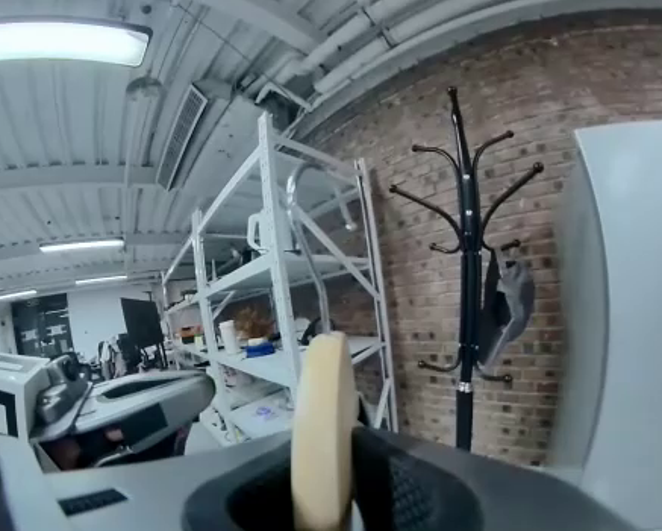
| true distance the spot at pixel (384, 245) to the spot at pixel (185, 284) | 2.83 m. |
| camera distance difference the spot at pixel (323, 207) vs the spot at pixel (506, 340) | 0.99 m. |
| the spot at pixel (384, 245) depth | 1.23 m. |
